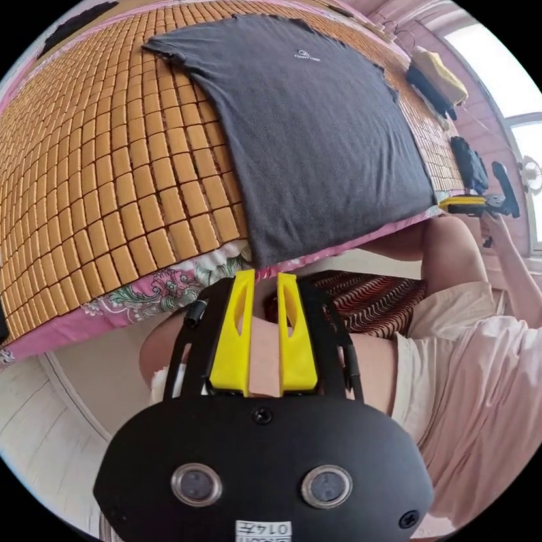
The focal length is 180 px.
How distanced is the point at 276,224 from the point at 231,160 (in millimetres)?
83

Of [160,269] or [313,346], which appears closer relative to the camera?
[313,346]

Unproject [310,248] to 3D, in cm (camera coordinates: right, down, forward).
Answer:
(4.6, -2.6, 20.9)

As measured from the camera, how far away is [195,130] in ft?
0.514

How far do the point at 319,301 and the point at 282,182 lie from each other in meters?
0.144

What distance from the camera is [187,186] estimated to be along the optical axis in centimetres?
15.7

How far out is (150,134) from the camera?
0.456 feet

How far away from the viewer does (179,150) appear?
0.500 ft

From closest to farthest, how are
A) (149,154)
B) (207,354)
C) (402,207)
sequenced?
(207,354)
(149,154)
(402,207)

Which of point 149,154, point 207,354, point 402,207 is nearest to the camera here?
point 207,354

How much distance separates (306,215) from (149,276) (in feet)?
0.577

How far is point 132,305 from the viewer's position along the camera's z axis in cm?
16.2

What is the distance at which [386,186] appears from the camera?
233 millimetres

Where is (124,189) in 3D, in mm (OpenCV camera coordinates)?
(-147, -82, 137)

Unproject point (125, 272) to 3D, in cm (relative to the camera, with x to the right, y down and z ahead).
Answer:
(-13.9, 0.1, 14.3)

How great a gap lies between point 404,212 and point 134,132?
40.3cm

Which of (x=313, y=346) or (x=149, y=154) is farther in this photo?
(x=149, y=154)

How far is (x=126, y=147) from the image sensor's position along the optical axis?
13.2 cm

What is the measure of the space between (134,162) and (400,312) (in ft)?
1.498

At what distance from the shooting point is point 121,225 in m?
0.140

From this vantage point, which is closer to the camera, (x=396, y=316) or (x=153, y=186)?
(x=153, y=186)

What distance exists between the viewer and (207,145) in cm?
16.3

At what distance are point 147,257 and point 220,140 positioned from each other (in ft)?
0.475
